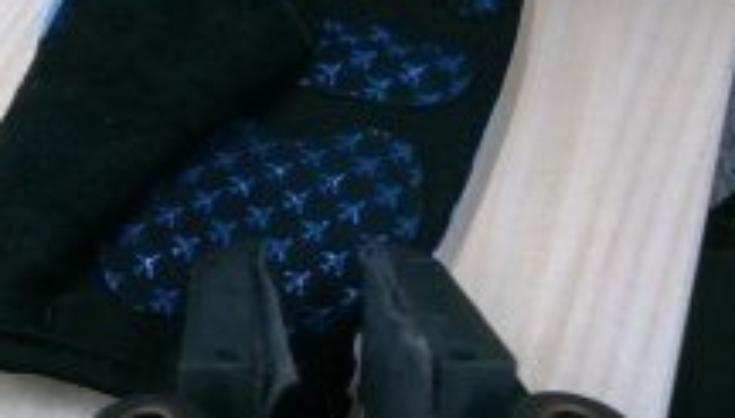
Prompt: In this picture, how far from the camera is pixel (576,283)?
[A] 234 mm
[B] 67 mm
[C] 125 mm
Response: C

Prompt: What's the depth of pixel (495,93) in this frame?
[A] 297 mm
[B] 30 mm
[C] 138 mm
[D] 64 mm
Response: C

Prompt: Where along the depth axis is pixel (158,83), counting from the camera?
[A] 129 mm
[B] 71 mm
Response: A

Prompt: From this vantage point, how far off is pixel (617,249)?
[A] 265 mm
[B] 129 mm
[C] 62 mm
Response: B

